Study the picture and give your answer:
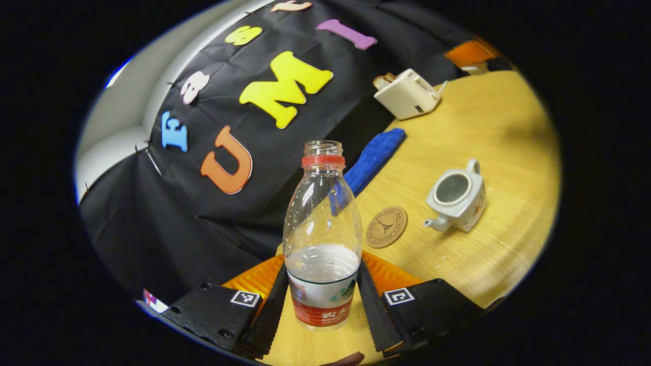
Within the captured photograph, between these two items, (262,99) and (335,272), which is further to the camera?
(262,99)

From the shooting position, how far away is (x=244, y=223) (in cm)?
68.3

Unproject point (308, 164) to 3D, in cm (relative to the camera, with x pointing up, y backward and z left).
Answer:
(1.5, -9.9, 1.0)

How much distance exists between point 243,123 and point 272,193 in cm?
37.0

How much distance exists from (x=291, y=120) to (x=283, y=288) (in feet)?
2.01

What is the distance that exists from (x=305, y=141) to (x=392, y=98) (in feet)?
1.20

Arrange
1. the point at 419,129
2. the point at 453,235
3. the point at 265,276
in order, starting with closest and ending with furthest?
the point at 265,276
the point at 453,235
the point at 419,129

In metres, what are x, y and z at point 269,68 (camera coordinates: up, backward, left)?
(0.565, -0.483, 0.235)

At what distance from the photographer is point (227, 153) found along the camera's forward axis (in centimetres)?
61.2

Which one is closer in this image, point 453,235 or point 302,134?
point 453,235

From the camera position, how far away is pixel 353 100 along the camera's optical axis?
53.5cm

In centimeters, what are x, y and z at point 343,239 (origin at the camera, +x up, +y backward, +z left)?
(-3.8, -9.5, -1.2)

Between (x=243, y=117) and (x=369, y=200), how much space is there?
2.018 ft

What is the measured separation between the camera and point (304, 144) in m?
0.59

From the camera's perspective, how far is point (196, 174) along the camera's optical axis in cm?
62.5

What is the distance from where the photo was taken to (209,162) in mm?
619

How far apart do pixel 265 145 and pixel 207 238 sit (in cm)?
58.1

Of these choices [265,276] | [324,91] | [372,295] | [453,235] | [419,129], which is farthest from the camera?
[324,91]

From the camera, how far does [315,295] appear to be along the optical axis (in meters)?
0.09

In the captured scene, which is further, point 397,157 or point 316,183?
point 397,157

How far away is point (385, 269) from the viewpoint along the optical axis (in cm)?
9.8

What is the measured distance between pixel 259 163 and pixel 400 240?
587 mm

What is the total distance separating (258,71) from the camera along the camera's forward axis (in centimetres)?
48.8
